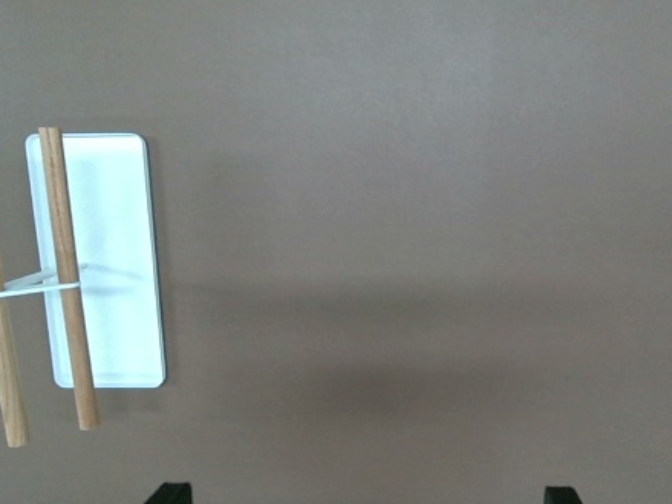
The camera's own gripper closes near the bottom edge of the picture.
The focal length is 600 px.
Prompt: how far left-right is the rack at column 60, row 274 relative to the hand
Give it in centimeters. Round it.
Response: left by 26

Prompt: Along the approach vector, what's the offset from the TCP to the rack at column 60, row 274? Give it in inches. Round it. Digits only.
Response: 12

